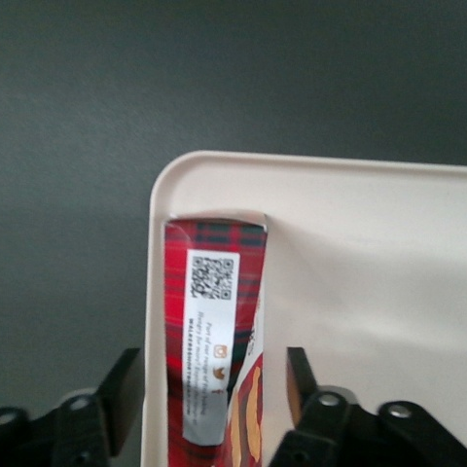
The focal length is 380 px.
<question>Would moving the gripper 0.03 meters in its pointing direction leave it still before the tray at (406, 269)? Answer yes or no.</question>
<answer>Yes</answer>
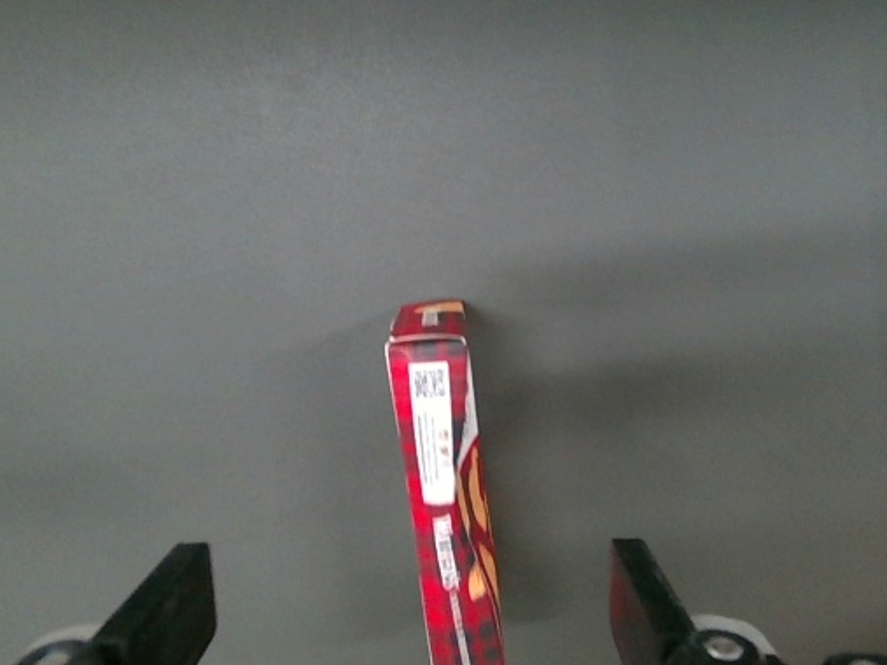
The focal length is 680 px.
<question>Would moving the gripper 0.4 meters in its pointing direction leave it still before the box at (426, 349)? Answer yes or no.</question>
<answer>No</answer>
